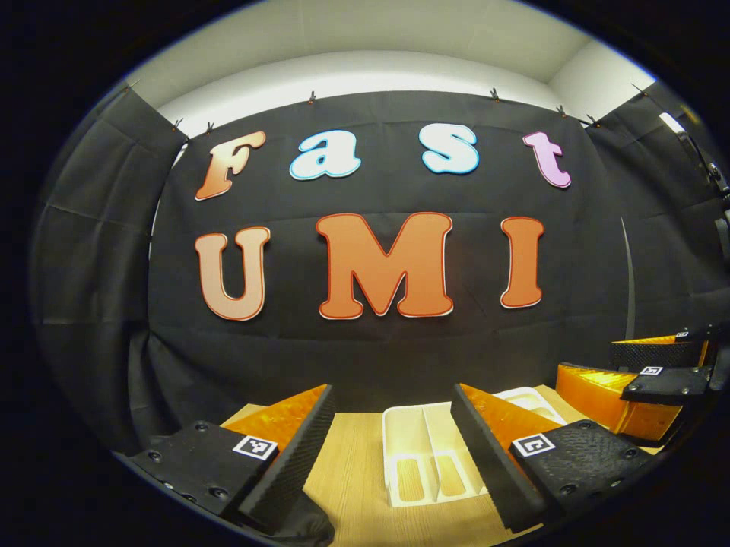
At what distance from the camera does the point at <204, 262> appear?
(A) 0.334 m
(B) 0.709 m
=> B
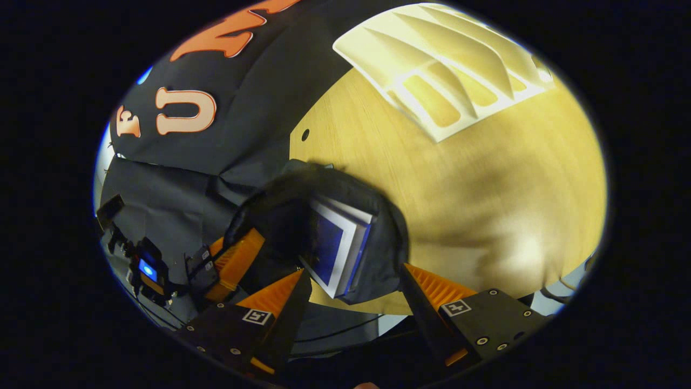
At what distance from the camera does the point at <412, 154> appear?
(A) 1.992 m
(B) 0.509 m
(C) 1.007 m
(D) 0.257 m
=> D
